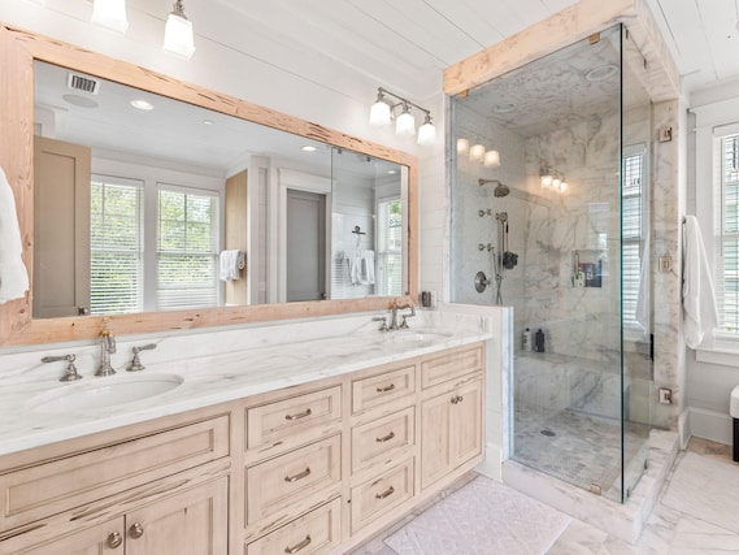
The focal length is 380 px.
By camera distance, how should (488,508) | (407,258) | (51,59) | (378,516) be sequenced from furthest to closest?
(407,258)
(488,508)
(378,516)
(51,59)

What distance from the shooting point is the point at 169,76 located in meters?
1.63

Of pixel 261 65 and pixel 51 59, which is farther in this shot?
pixel 261 65

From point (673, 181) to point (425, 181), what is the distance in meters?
1.84

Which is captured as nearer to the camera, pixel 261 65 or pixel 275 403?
pixel 275 403

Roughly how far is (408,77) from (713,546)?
3.08 metres

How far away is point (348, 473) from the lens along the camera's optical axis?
1.62 meters

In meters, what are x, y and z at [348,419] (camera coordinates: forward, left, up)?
(1.63, 0.09, -0.61)

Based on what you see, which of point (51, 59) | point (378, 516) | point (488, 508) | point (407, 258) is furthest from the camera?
point (407, 258)

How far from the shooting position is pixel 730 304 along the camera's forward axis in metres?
3.01

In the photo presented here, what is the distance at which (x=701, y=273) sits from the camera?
2907 mm

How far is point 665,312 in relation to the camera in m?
2.95

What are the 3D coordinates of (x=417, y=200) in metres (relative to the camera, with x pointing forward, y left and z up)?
(2.75, -0.34, 0.56)

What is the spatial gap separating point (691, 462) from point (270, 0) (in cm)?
386

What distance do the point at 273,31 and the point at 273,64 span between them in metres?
0.16

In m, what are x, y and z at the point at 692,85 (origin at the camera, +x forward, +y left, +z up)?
(3.00, -2.47, 1.47)

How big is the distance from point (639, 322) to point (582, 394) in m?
0.66

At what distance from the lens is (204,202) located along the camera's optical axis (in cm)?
174

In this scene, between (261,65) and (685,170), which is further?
(685,170)

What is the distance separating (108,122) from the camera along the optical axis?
4.87ft

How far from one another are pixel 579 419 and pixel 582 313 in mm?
760

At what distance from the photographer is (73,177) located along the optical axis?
1412mm

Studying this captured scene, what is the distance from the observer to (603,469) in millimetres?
2218
